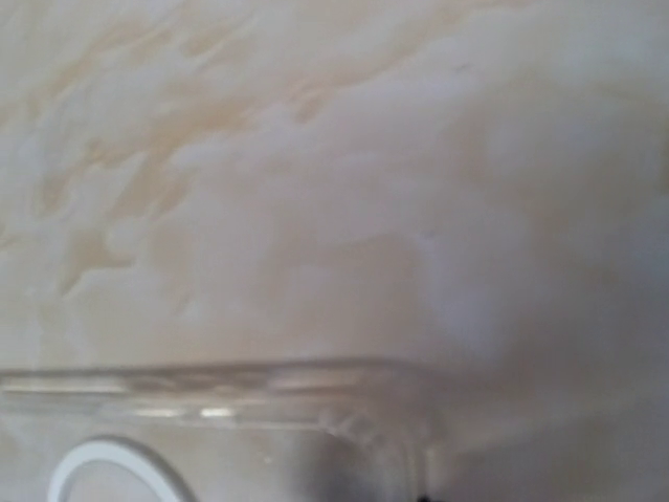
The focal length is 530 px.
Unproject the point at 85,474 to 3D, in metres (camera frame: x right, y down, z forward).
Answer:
(-0.066, 0.059, 0.128)

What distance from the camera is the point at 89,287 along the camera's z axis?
13.1cm

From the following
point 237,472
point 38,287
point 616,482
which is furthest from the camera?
point 38,287

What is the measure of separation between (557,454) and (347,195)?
0.063m

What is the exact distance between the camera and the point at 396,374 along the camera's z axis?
10.0 centimetres

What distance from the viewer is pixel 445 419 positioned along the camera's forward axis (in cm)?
9.6

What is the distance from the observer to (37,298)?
0.455 ft

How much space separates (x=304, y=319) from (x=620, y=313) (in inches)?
2.37

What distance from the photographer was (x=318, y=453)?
4.12 inches

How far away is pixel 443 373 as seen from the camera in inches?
3.83

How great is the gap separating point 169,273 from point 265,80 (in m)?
0.050

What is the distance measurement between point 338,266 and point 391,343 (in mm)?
18

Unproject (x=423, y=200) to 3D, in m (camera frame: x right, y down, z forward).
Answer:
(0.017, -0.010, 0.101)

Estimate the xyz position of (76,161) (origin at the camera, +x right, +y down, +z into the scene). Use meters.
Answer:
(-0.071, -0.024, 0.137)

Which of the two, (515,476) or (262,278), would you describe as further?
(262,278)

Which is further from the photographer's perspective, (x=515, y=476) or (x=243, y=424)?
(x=243, y=424)

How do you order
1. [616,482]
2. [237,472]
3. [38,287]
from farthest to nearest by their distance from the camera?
[38,287], [237,472], [616,482]

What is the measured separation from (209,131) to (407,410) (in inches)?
2.96

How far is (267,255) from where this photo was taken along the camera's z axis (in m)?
0.112

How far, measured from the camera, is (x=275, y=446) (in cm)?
10.8

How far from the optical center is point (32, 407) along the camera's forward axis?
0.449 ft

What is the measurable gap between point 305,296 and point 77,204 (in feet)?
0.235

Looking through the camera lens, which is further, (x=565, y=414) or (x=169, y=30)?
(x=169, y=30)
